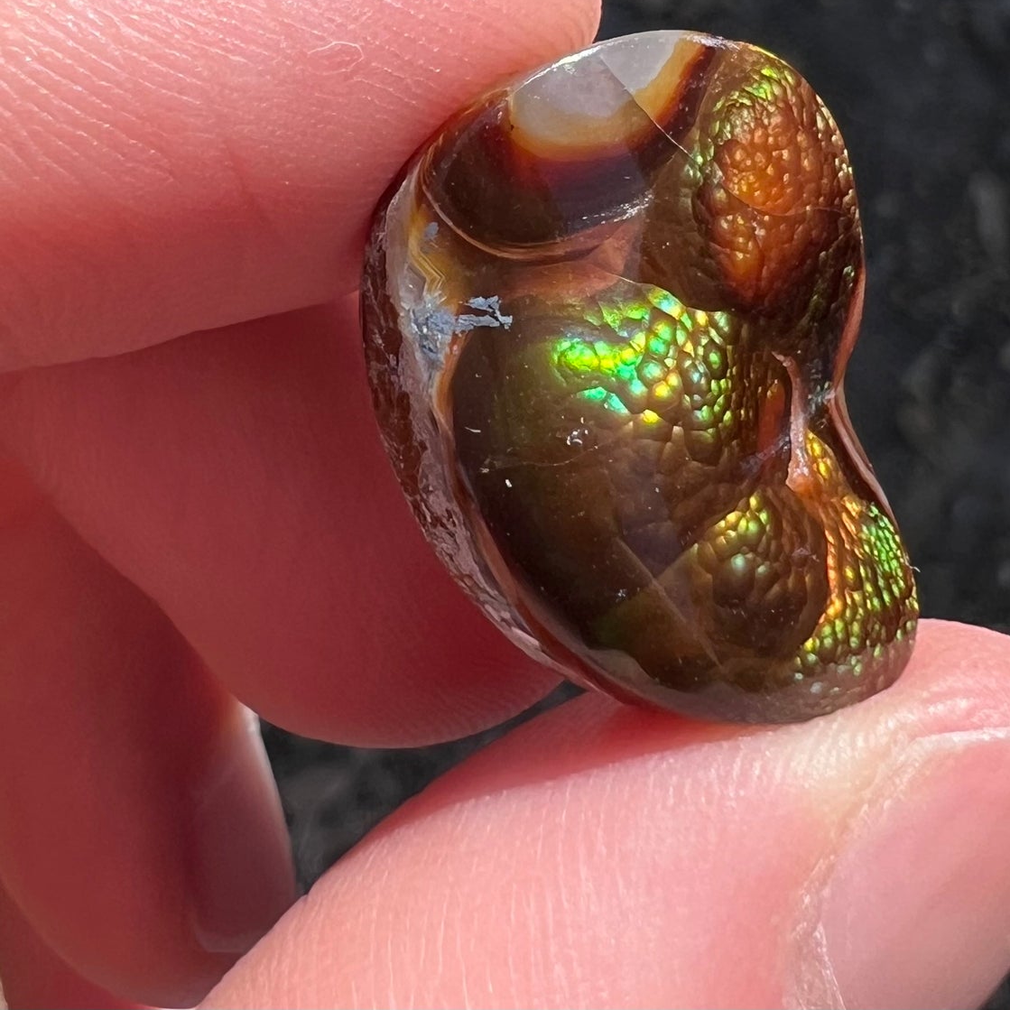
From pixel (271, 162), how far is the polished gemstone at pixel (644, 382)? 1.8 cm.
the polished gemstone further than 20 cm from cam No.
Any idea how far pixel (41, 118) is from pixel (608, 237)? 2.2 cm.
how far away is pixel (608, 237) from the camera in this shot 7.7 cm.
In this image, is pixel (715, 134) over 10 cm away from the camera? No.
